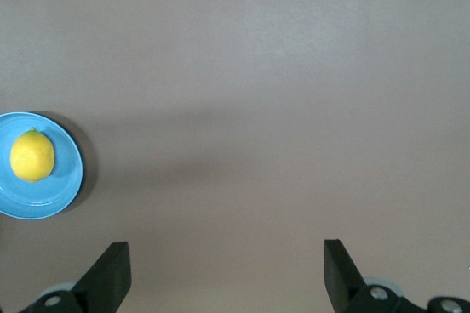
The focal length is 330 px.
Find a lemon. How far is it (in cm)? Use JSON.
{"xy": [31, 156], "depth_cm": 53.7}
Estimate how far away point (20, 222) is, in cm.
62.1
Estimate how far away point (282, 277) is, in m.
0.66
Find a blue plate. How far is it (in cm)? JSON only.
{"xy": [60, 184], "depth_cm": 59.8}
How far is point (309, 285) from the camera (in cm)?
66.1
